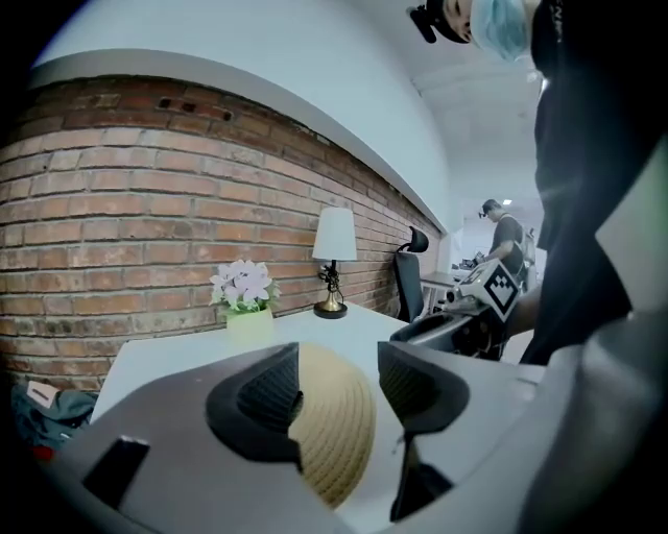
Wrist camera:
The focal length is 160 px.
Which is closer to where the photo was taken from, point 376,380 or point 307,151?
point 376,380
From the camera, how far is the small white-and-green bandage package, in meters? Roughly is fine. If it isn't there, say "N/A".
N/A
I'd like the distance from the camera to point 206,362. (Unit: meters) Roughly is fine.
roughly 0.25 meters
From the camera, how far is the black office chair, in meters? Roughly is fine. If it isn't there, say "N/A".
roughly 1.02 meters
